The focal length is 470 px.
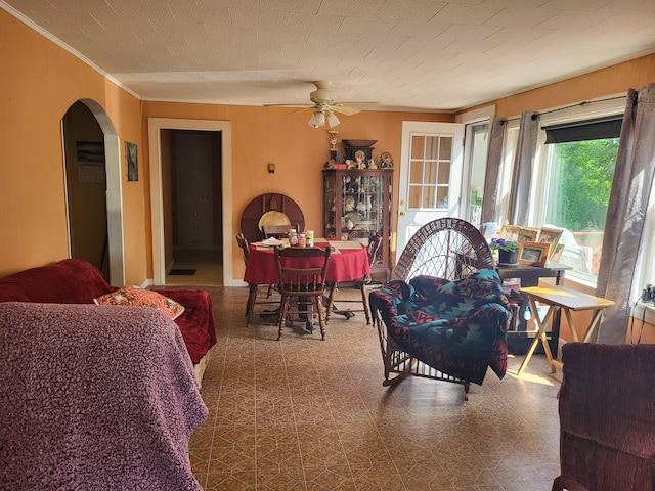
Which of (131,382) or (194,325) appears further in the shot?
(194,325)

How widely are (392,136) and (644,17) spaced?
12.7 ft

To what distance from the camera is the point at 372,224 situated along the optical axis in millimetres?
6250

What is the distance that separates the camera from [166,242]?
6875mm

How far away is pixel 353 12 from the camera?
2617 mm

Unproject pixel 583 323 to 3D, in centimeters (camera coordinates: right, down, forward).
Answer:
(212, 65, 391)

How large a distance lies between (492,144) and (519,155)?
1.99 ft

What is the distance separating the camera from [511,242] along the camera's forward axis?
3.97 m

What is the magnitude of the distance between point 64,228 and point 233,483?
2.33 meters

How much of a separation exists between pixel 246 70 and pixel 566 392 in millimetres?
3534

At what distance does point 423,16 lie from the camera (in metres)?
2.67

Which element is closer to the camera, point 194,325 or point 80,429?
point 80,429

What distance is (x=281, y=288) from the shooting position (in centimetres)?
415

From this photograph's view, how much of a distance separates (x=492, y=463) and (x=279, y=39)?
2851mm

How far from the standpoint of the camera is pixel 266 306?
528 centimetres

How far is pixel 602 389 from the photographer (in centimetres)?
150

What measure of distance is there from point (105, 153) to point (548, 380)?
451 centimetres

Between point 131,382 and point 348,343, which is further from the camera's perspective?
point 348,343

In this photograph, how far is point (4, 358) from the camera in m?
1.27

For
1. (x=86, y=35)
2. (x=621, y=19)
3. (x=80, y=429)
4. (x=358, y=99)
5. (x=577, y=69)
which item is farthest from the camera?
(x=358, y=99)

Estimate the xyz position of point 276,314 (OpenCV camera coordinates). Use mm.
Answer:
(-512, 698, 4762)

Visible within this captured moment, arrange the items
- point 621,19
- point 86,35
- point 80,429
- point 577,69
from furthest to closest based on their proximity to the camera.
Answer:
point 577,69 → point 86,35 → point 621,19 → point 80,429

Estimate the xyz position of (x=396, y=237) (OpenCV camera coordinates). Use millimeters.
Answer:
(935, -104, 6383)
